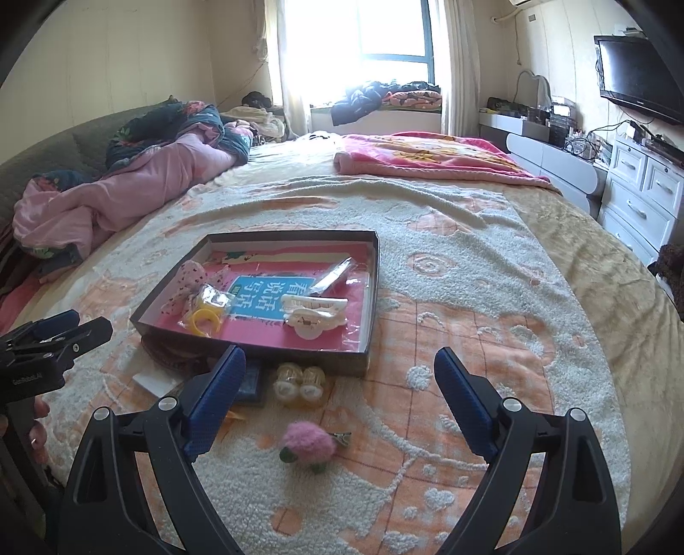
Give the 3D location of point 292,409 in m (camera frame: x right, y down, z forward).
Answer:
(-0.042, 0.116, 0.213)

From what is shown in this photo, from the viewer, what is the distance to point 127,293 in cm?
38.2

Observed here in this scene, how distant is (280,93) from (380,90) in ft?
3.42

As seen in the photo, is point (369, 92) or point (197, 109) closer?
point (197, 109)

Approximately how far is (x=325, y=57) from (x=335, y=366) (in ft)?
11.28

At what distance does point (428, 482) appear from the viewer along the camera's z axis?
0.14 m

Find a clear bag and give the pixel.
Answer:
[205, 318]

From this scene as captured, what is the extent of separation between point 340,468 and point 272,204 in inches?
22.16

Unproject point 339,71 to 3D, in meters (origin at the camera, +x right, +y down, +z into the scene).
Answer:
(0.000, -2.508, 2.411)

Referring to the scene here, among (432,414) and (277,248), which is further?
(277,248)

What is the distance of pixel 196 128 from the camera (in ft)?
3.10

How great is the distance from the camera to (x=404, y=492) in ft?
0.46

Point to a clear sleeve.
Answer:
[331,278]

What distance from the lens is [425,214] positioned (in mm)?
501

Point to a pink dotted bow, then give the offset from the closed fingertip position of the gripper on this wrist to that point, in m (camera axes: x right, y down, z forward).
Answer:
[188,278], offset (-0.217, -0.040, 0.204)

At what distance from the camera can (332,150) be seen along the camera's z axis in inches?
45.29

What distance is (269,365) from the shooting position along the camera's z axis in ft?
0.77

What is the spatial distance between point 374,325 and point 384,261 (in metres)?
0.14

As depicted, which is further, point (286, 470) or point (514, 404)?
point (286, 470)

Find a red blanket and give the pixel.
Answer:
[428,158]

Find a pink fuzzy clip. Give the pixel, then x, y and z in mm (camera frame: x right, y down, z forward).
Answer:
[308, 446], at (-21, 116, 156)

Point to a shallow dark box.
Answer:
(370, 299)

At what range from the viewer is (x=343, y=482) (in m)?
0.15
